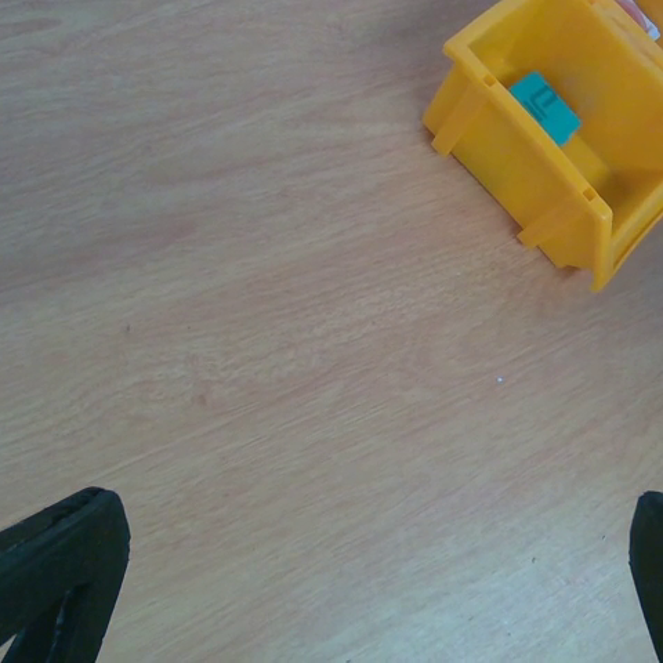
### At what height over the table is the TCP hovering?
0.224 metres.

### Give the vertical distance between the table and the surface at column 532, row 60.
0.021 metres.

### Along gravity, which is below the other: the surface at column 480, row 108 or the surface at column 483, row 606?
The surface at column 483, row 606.

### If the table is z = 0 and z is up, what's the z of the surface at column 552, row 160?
0.077 metres.

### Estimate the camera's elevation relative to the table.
0.322 metres.

